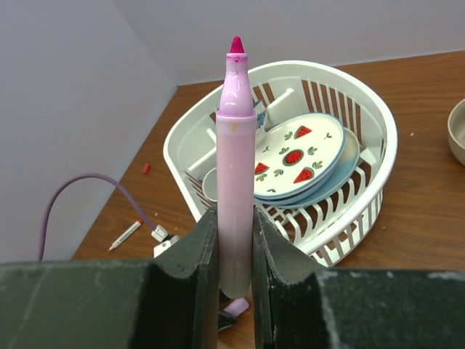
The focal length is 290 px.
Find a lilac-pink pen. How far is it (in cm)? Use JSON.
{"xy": [236, 121], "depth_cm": 9.8}
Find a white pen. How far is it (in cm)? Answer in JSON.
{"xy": [133, 228], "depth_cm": 71.2}
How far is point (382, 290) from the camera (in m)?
0.032
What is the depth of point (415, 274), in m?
0.034
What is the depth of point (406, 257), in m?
0.420
